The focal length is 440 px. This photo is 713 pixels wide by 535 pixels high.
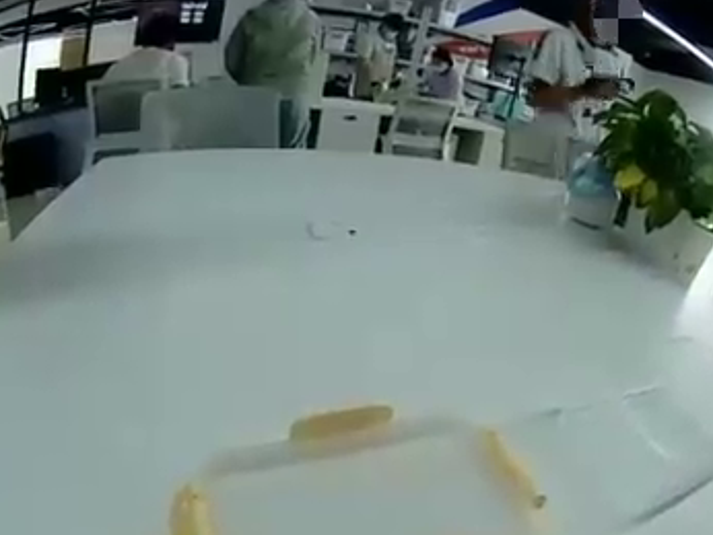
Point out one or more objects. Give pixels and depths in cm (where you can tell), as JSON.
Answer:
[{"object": "clear container", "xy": [363, 529]}, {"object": "white tabletop", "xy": [285, 313], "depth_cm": 38.5}, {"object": "flat clear lid", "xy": [635, 447]}]

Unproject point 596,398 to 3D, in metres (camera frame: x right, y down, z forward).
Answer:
(0.199, 0.107, 0.313)

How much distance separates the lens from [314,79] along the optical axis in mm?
2591

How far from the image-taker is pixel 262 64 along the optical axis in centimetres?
228.2

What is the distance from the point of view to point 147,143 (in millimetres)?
1221

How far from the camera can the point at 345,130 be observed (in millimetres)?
3008

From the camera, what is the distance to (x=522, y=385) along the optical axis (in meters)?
0.321

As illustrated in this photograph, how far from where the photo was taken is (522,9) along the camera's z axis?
16.110ft

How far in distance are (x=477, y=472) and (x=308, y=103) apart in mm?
2612

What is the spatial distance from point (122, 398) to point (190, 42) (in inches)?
135.49

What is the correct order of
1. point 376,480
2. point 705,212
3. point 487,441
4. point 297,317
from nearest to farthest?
point 376,480, point 487,441, point 297,317, point 705,212

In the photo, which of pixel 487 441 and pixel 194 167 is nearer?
pixel 487 441

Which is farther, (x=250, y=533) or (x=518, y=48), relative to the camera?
(x=518, y=48)

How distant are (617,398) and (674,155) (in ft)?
1.786

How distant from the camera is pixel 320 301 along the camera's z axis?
412mm

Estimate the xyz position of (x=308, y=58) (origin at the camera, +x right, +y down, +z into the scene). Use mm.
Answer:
(-343, -1225, 2353)

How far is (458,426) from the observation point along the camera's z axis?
0.274 m

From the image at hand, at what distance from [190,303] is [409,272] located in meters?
0.240
